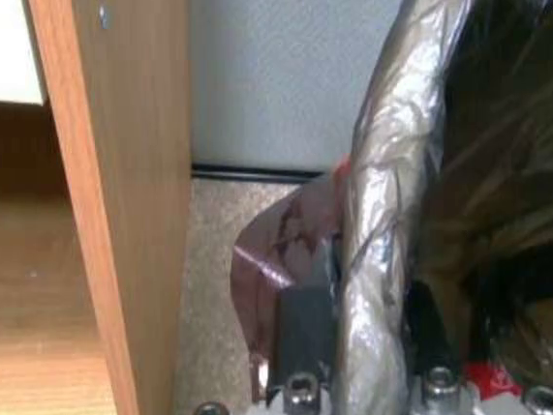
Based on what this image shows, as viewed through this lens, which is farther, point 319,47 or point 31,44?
point 319,47

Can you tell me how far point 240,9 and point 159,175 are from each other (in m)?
0.185

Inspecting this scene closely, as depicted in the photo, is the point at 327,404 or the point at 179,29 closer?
the point at 327,404

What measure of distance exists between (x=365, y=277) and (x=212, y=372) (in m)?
0.338

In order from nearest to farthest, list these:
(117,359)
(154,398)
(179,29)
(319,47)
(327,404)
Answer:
(327,404) < (117,359) < (154,398) < (179,29) < (319,47)

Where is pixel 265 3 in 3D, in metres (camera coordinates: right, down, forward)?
(-0.008, -0.138, 0.447)

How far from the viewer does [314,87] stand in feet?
1.634

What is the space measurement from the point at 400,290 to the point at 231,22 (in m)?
0.390

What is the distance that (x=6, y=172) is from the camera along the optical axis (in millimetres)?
447

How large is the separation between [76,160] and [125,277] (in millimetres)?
59

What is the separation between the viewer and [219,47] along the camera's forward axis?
47.3 centimetres

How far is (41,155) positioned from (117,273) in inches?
12.07

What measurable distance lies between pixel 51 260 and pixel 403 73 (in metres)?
0.359

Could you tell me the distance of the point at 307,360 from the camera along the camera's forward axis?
0.365 ft

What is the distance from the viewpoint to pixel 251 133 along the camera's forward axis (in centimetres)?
53.4

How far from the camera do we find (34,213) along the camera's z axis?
42.2cm

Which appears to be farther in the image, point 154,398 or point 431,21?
point 154,398

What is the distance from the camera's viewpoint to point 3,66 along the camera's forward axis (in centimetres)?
15.5

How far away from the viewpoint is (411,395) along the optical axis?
0.328ft

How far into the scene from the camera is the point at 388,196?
0.333 feet

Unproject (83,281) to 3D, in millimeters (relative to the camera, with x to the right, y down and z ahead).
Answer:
(-151, 44, 385)

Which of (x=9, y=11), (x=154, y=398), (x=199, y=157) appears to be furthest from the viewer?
(x=199, y=157)

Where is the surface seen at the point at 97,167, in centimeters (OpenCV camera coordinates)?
(-6.3, -1.0, 17.6)
